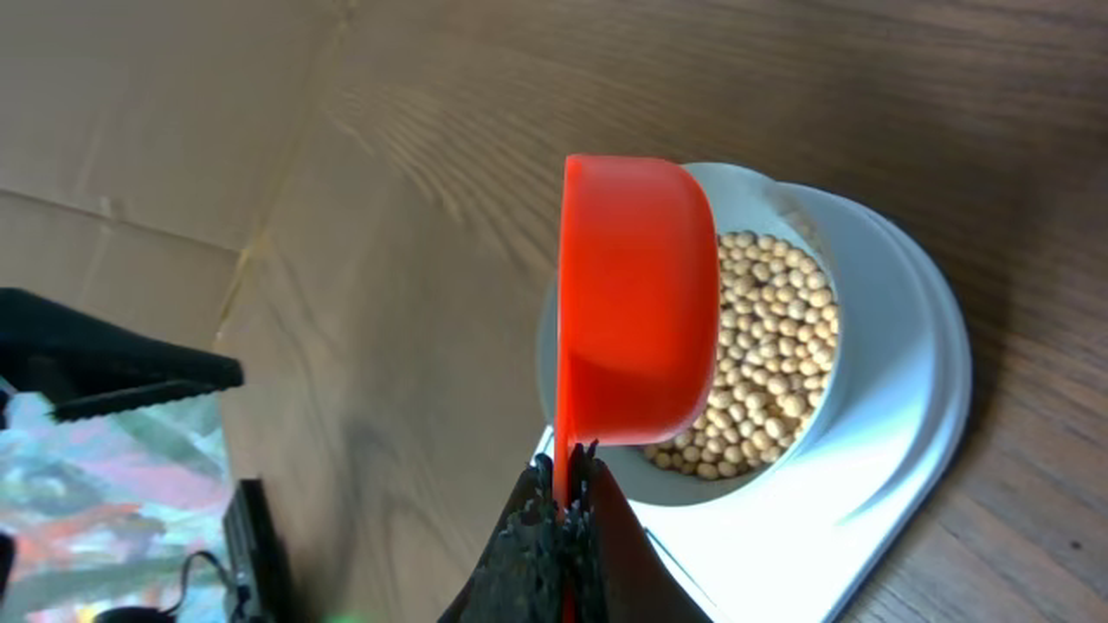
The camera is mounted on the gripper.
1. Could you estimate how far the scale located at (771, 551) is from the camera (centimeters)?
It's roughly 20.9 centimeters from the lens.
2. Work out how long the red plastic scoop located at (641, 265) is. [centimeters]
Somewhere around 5.4 centimeters.
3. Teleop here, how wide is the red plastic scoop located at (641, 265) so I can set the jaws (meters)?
My estimate is 0.028 meters.
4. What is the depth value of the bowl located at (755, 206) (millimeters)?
194 millimeters.
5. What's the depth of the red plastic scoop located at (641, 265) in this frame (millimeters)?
Close to 97 millimeters.
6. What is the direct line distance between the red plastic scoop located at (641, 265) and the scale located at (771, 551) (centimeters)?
16.3 centimeters or so.
